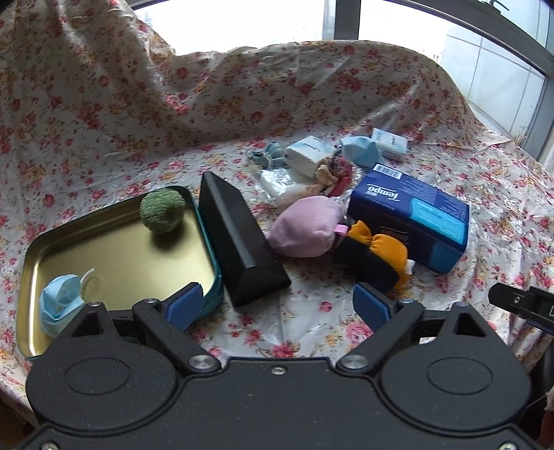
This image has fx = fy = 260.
1. Relative to the camera, is the surface at (324, 267) farther off than the surface at (119, 66)?
No.
2. I want to know how far the surface at (119, 66) is from the surface at (267, 89).
31.9 centimeters.
3. I need to know: is the surface at (310, 301) over 50 centimeters from the camera?
No.
4. Quick one: the surface at (289, 220) or the surface at (267, 89), which is farther out from the camera?
The surface at (267, 89).
5. What distance is the surface at (221, 276) from the camera at?
25.6 centimeters.
